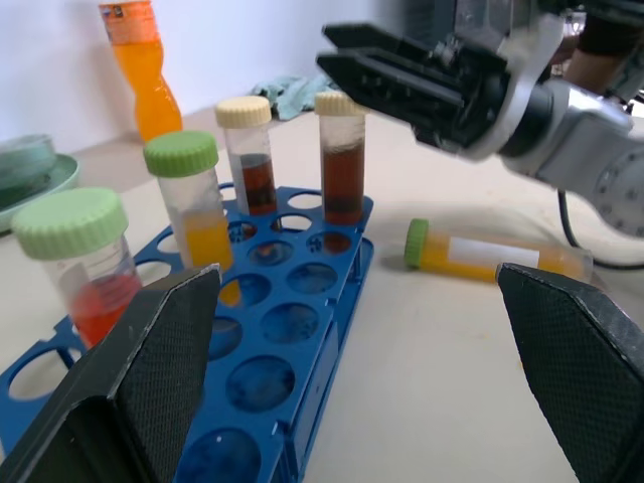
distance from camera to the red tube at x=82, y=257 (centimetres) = 13
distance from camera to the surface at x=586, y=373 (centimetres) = 7
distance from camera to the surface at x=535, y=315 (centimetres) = 8
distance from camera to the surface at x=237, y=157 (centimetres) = 25
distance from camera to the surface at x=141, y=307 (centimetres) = 7
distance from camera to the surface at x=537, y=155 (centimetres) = 23
